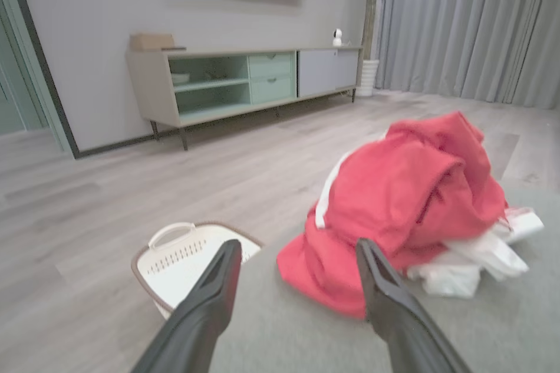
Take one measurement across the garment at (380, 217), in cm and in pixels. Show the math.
Actual size ≈ 18.3 cm
Edges: (289, 283), (481, 146)
Size in the image = √((481 − 289)² + (283 − 146)²) = 236 px
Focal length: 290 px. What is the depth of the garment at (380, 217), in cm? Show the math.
Distance = focal length × actual size / size in the image = 290 × 18.3 / 236 = 22.5 cm
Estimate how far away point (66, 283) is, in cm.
75.8
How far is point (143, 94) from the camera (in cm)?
159.2
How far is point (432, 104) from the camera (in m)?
2.88
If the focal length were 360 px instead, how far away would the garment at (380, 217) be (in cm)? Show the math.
Distance = focal length × actual size / size in the image = 360 × 18.3 / 236 = 27.9 cm
